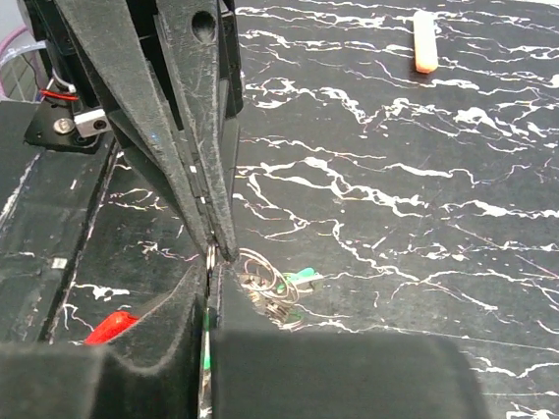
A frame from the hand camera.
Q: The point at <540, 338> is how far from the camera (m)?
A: Roughly 0.336 meters
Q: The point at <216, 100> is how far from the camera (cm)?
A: Roughly 14.1 centimeters
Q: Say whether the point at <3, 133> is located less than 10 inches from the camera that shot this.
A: No
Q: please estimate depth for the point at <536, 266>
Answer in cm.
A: Roughly 37.5 centimeters
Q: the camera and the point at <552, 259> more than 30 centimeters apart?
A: Yes
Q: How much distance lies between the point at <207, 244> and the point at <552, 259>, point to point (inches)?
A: Roughly 13.6 inches
